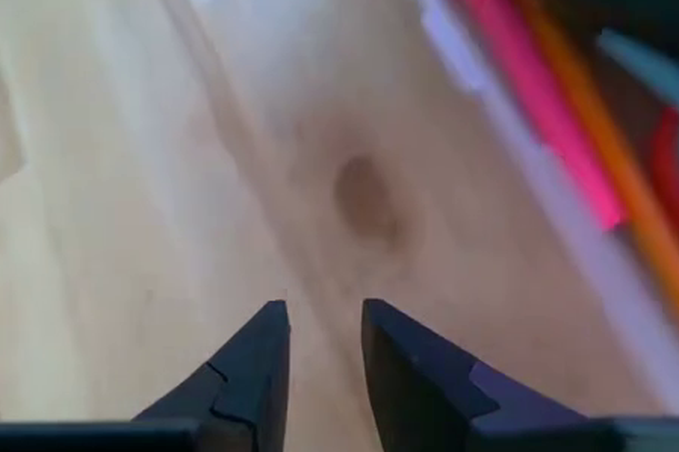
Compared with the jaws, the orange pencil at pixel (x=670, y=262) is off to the right.
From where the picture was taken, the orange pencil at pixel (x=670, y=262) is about 12 cm away.
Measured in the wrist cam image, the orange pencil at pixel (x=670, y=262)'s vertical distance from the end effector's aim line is 1 cm up.
